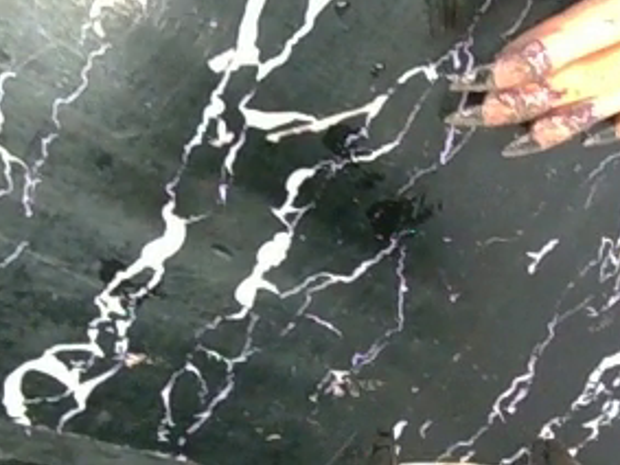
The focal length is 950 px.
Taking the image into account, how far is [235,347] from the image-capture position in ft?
1.072

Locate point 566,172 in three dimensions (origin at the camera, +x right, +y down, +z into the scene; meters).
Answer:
(0.089, -0.021, 0.325)

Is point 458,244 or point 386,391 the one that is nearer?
point 458,244

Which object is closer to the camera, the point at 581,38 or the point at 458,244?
the point at 581,38

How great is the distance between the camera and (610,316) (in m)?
0.374

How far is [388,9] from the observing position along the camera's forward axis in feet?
0.897

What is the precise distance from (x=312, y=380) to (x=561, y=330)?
10.4cm

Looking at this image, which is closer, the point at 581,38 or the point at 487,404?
the point at 581,38

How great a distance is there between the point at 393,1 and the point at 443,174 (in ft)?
0.204

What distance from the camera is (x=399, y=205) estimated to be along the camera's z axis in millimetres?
312

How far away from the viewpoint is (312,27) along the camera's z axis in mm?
270

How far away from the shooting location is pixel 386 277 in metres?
0.329

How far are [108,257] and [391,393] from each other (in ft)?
0.407

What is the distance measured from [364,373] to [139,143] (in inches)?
4.99

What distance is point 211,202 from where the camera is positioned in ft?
0.961

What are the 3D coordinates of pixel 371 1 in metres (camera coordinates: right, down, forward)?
(0.018, -0.063, 0.271)

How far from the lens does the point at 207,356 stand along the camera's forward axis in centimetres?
32.6
